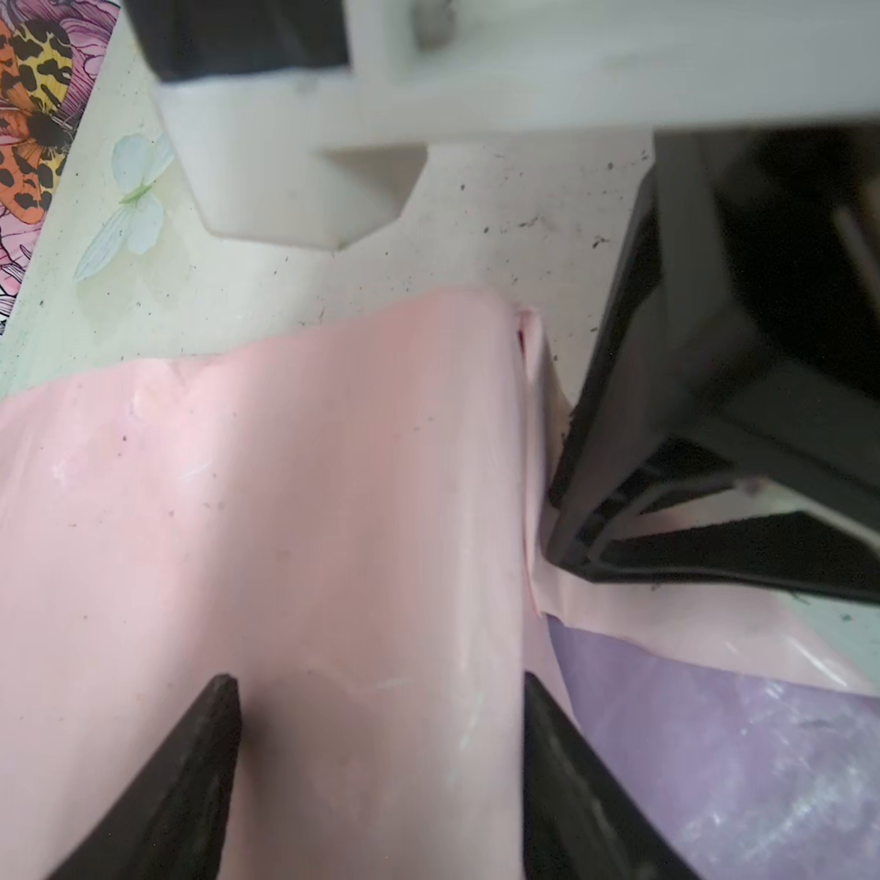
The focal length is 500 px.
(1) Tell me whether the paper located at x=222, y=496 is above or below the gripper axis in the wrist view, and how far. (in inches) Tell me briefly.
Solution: A correction of 0.9 inches up.
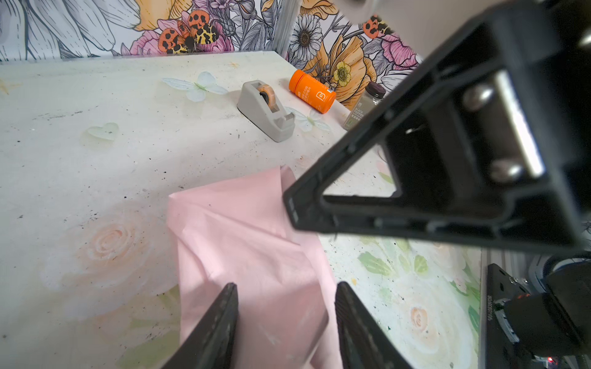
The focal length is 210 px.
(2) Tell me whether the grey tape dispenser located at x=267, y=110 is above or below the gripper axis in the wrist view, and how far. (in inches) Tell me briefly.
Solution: A correction of 0.8 inches up.
